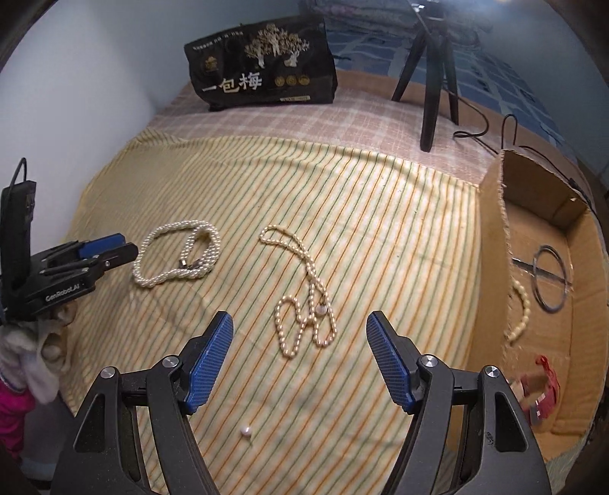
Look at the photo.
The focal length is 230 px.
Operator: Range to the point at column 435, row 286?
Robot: 6.5 in or so.
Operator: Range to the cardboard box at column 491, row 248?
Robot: 5.5 in or so.
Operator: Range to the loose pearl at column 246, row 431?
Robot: 5.4 in or so.
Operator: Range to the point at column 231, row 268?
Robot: 7.9 in or so.
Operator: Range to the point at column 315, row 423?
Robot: 5.4 in or so.
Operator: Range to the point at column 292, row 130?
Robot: 10.9 in or so.
